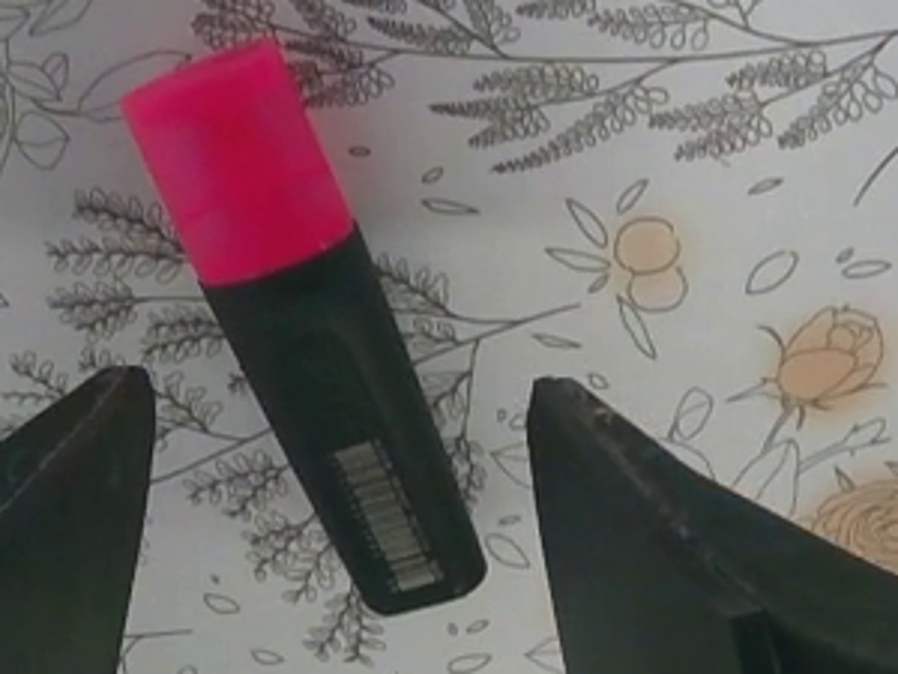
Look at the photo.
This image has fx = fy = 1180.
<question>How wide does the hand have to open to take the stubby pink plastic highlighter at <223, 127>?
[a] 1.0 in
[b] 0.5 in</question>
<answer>[a]</answer>
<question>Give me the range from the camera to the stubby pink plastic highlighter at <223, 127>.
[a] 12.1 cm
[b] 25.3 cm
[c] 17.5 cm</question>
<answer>[c]</answer>
